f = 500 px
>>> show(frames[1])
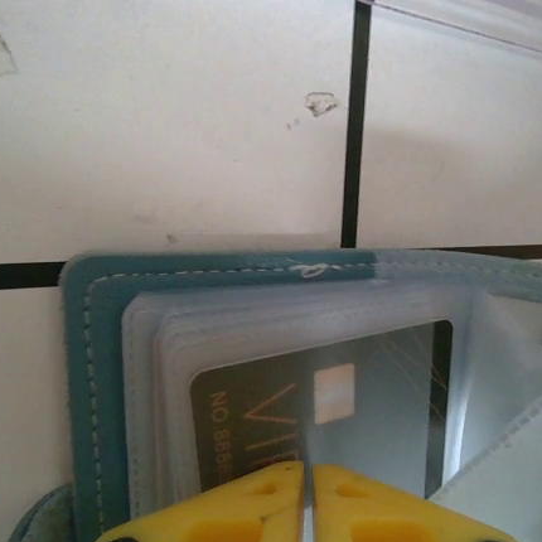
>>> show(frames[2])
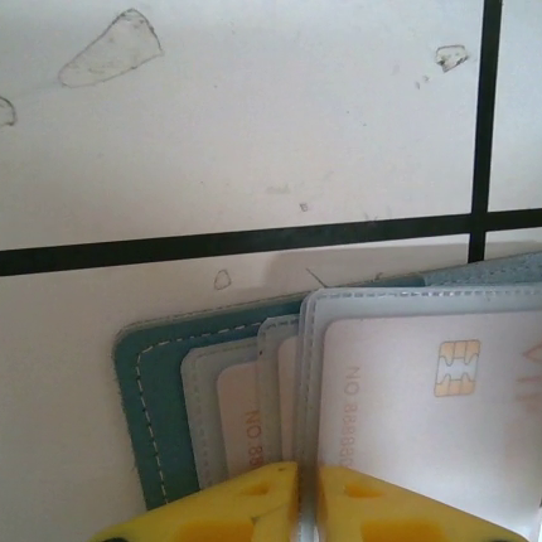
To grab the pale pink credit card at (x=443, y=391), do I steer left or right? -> right
